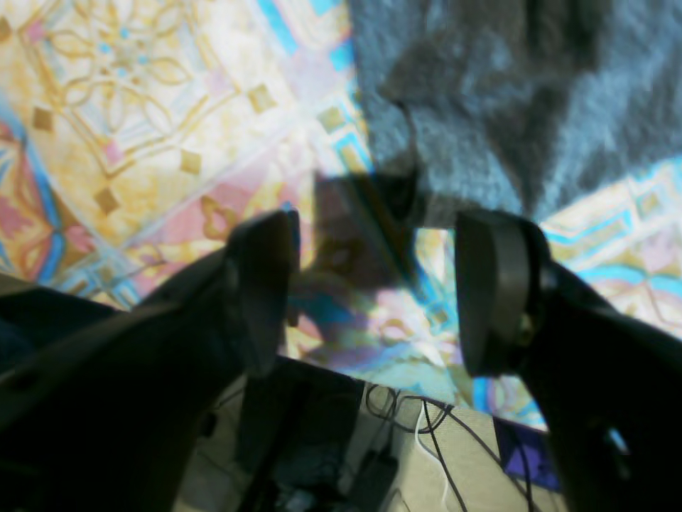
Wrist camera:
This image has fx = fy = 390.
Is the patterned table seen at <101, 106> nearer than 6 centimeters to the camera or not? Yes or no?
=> No
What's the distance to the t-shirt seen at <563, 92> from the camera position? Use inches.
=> That's 4.3 inches.
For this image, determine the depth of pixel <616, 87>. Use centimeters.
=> I'd estimate 10.5 centimeters.
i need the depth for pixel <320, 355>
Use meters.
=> 0.144 meters from the camera.
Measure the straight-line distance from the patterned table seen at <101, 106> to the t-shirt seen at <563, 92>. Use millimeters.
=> Straight line: 153 millimeters.
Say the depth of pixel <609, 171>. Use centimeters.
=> Its depth is about 11.0 centimeters.
